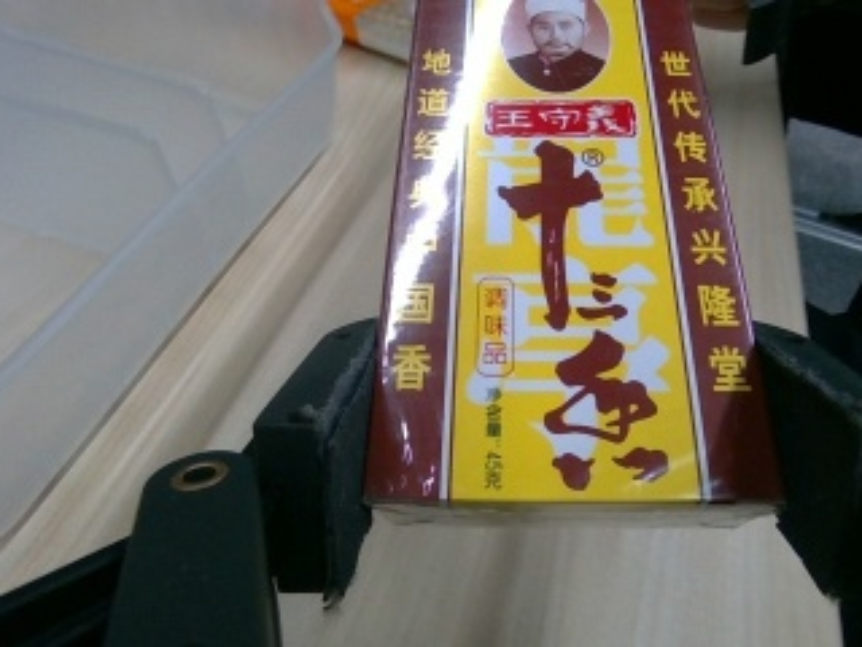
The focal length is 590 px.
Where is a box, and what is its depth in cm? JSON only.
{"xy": [569, 403], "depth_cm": 7.7}
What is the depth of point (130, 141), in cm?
15.7
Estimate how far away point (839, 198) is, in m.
1.241
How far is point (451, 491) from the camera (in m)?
0.072
